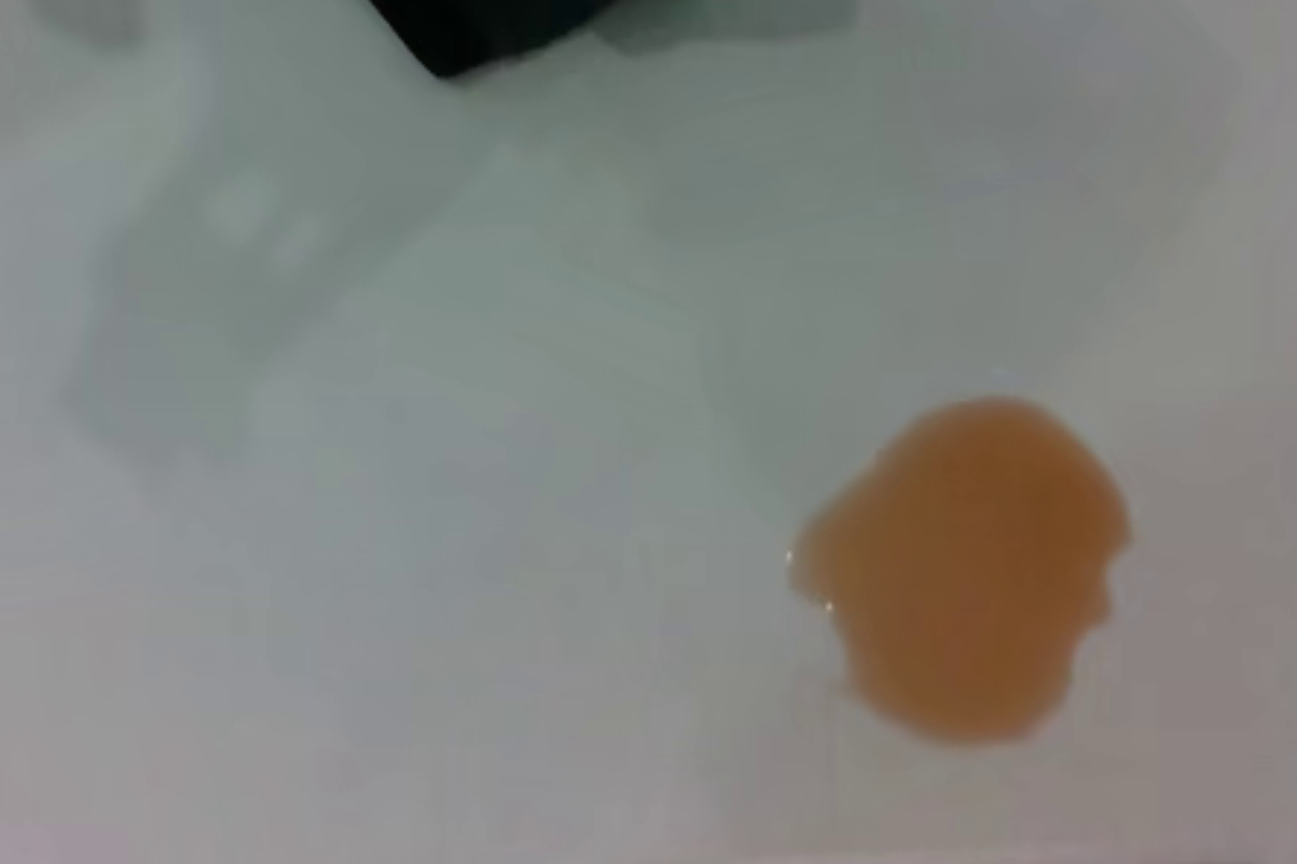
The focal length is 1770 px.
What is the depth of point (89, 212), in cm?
27.5
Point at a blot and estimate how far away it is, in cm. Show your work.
Position in the image: (955, 569)
Opposite edges: (857, 691), (1091, 457)
Size in pixels = sqrt((1091 - 857)^2 + (691 - 457)^2) = 331 px
Physical size ≈ 4.8 cm
Distance = focal length * physical size / size in pixels = 1770 * 4.8 / 331 = 25.7 cm
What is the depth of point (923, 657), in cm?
23.8
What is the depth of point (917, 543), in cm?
24.5
